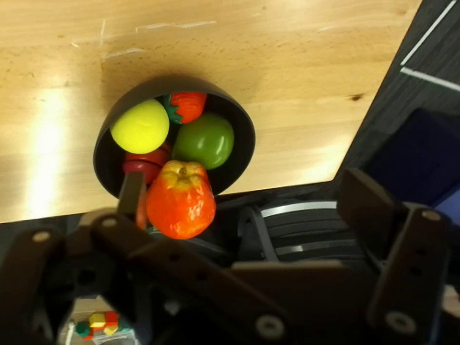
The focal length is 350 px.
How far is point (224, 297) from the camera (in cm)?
7.5
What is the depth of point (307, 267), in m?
0.095
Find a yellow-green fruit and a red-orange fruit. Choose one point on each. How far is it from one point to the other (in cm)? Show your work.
Yellow-green fruit: at (141, 126), depth: about 34.0 cm
Red-orange fruit: at (180, 206), depth: about 35.1 cm
Difference across the image: about 8.7 cm
Depth difference = 35.1 - 34.0 = 1.1 cm
Total distance = sqrt(difference across the image^2 + depth difference^2) = sqrt(8.7^2 + 1.1^2) = 8.8 cm
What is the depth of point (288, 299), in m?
0.084
